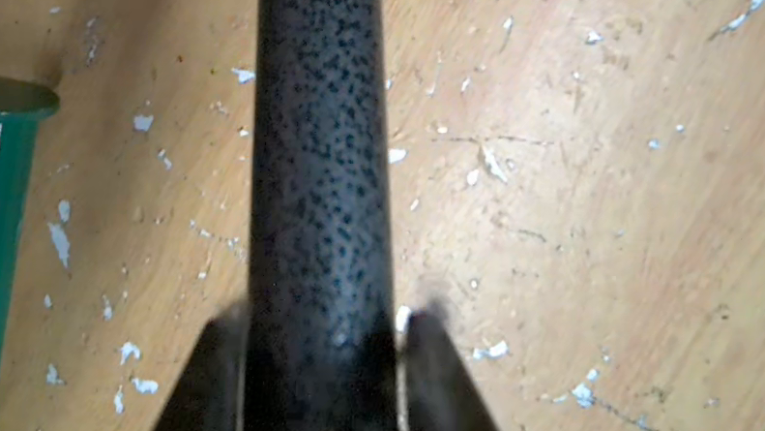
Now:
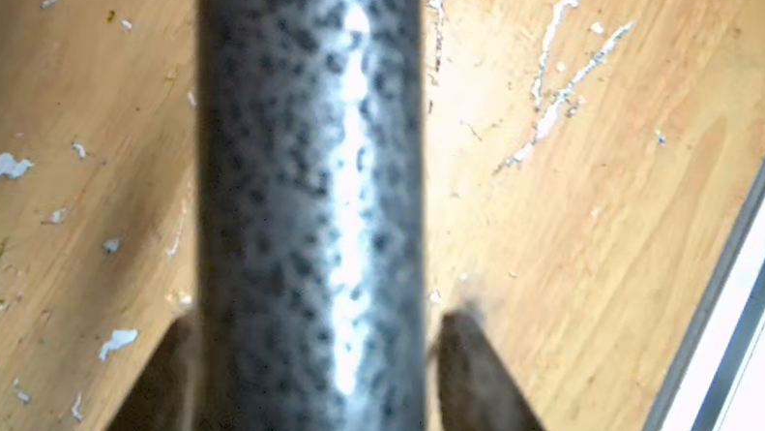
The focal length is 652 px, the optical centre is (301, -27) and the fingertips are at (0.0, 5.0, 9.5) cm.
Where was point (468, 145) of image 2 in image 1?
[683, 13]
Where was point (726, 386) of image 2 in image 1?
out of view
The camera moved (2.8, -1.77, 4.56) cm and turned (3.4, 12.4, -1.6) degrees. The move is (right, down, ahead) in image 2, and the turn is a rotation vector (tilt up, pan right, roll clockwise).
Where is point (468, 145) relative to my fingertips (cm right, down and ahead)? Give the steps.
In image 1: (683, 13)
Lens distortion: small, but non-square pixels can throw off triangulation
Depth ≈ 18.5 cm
Right of the camera ≈ 4.7 cm
Down from the camera ≈ 4.6 cm
From the fingertips = (right, down, depth) − fingertips = (4.7, 4.6, 18.5) − (0.0, 5.0, 9.5) = (4.7, -0.4, 9.0) cm
Between the fingers? no
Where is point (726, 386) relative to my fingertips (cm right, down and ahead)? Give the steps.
In image 1: out of view, so can't triangulate
Depth ≈ 20.3 cm
Right of the camera ≈ 13.3 cm
Down from the camera ≈ 12.1 cm
From the fingertips = (right, down, depth) − fingertips = (13.3, 12.1, 20.3) − (0.0, 5.0, 9.5) = (13.3, 7.1, 10.8) cm
Between the fingers? no
